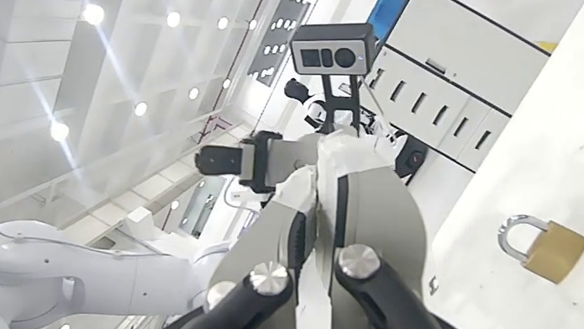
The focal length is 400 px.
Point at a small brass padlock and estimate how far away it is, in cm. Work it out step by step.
Position in the image: (557, 246)
Edge pixels: (527, 269), (551, 221)
Size in the image = sqrt((551 - 527)^2 + (269 - 221)^2) = 54 px
True size: about 4.4 cm
Depth = focal length * true size / size in the image = 400 * 4.4 / 54 = 32.6 cm
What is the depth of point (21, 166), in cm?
401.4
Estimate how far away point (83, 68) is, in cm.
417.8
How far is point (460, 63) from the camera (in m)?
2.27
